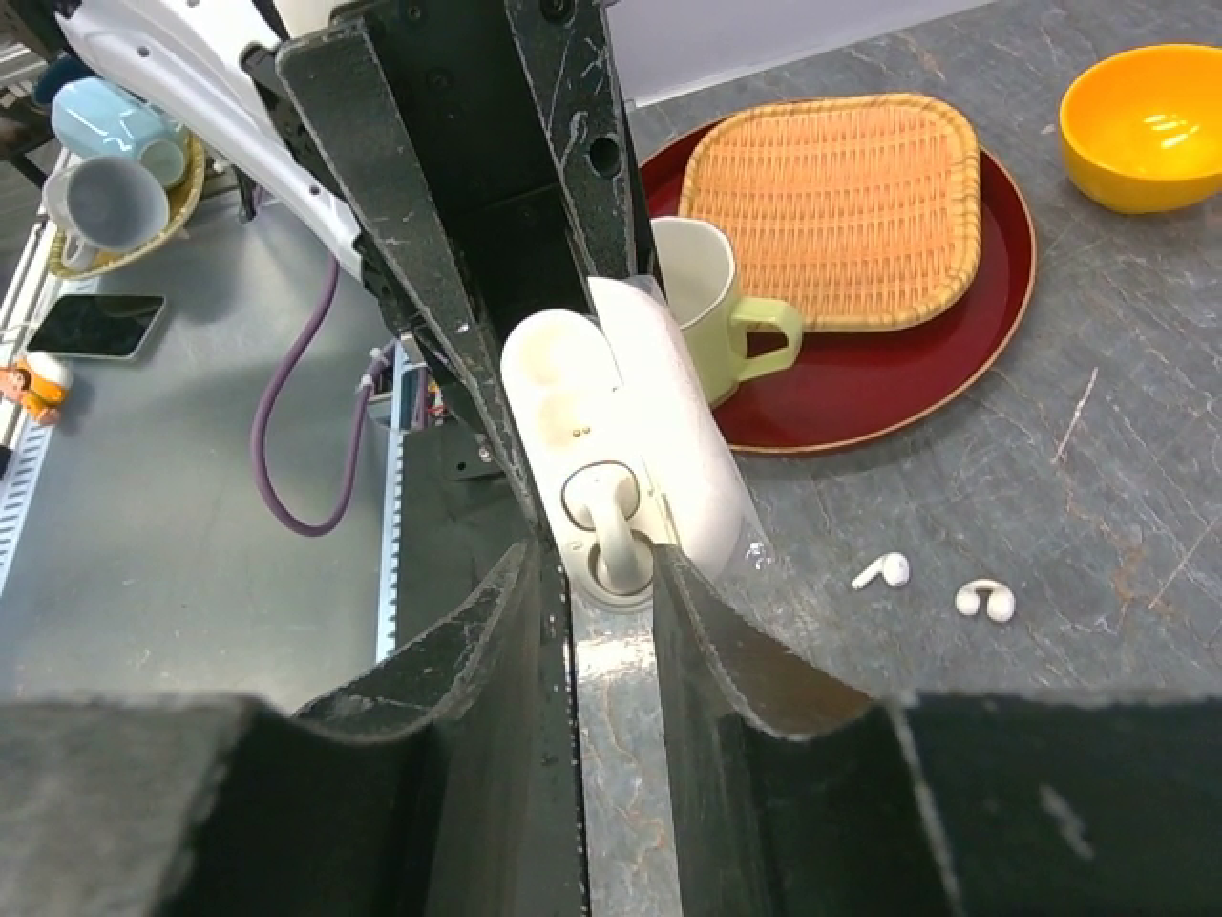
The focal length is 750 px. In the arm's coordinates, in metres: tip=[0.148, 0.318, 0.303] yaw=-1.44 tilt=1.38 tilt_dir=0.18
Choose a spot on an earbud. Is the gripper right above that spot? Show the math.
Earbud: pixel (999, 610)
Spot straight below the gripper: (598, 564)
Gap right in the image ≈ 0.144 m
Gap up in the image ≈ 0.065 m (measured parallel to the ground, though from here the point appears below the landing spot)
Image right, in the arm's axes = (cos(yaw), sin(yaw)) = (cos(-1.44), sin(-1.44)) = (0.130, -0.991)
Image up, in the arm's axes = (-sin(yaw), cos(yaw)) = (0.991, 0.130)
Move = gap right · image right + gap up · image up = 0.144 · (0.130, -0.991) + 0.065 · (0.991, 0.130) = (0.083, -0.134) m
Goal = tip + move = (0.148, 0.318) + (0.083, -0.134) = (0.231, 0.184) m
Distance to move = √(0.083² + (-0.134)²) = 0.158 m
Lined up (within 0.02 m)? 0.158 ≥ 0.02, so no
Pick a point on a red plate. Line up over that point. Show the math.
Red plate: pixel (854, 390)
Spot straight below the gripper: (598, 564)
Gap right in the image ≈ 0.093 m
Gap up in the image ≈ 0.211 m
Image right, in the arm's axes = (cos(yaw), sin(yaw)) = (cos(-1.44), sin(-1.44)) = (0.130, -0.991)
Image up, in the arm's axes = (-sin(yaw), cos(yaw)) = (0.991, 0.130)
Move = gap right · image right + gap up · image up = 0.093 · (0.130, -0.991) + 0.211 · (0.991, 0.130) = (0.221, -0.065) m
Goal = tip + move = (0.148, 0.318) + (0.221, -0.065) = (0.369, 0.253) m
Distance to move = √(0.221² + (-0.065)²) = 0.230 m
Already lined up (within 0.02 m)? 0.230 ≥ 0.02, so no
